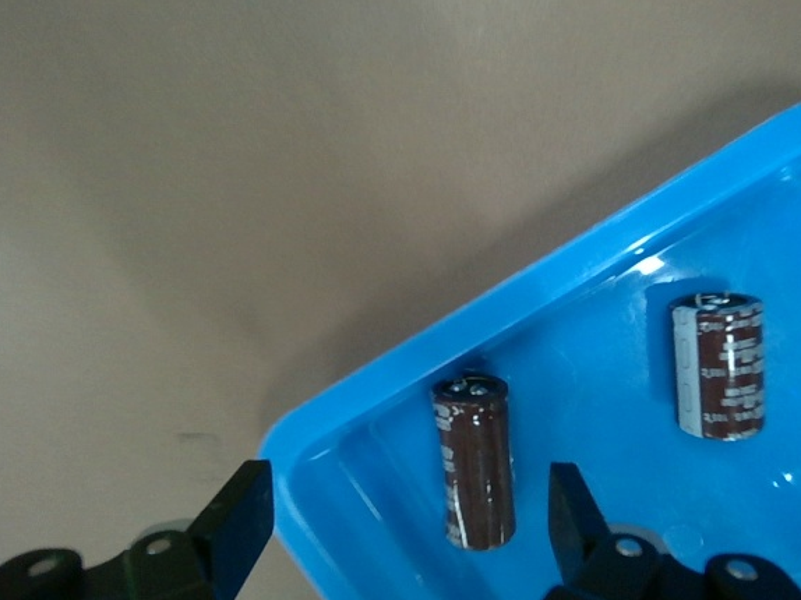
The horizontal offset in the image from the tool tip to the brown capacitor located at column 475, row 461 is 22 millimetres right.
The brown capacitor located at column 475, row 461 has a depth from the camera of 197 millimetres.
